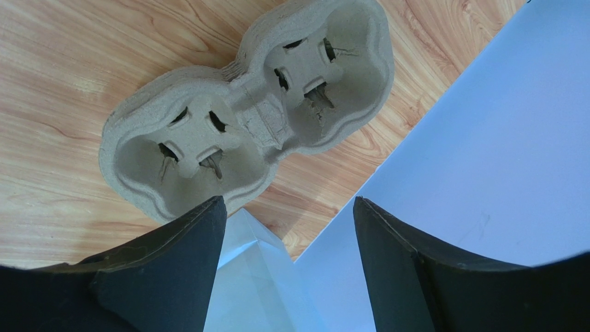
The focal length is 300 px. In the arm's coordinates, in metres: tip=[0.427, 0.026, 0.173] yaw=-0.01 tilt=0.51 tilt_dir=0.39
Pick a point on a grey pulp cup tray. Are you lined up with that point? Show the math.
Grey pulp cup tray: pixel (250, 131)
Going straight down, the gripper lands at: (238, 126)
Error right in the image ≈ 0.007 m
Error up in the image ≈ -0.005 m
Image right, in the arm's axes = (cos(yaw), sin(yaw)) = (cos(-0.01), sin(-0.01)) = (1.000, -0.010)
Image up, in the arm's axes = (-sin(yaw), cos(yaw)) = (0.010, 1.000)
Move = error right · image right + error up · image up = 0.007 · (1.000, -0.010) + (-0.005) · (0.010, 1.000) = (0.007, -0.005) m
Target = tip + move = (0.427, 0.026) + (0.007, -0.005) = (0.434, 0.021) m
Length of the move = √(0.007² + (-0.005)²) = 0.009 m
Lined up (within 0.02 m)? 0.009 < 0.02, so yes
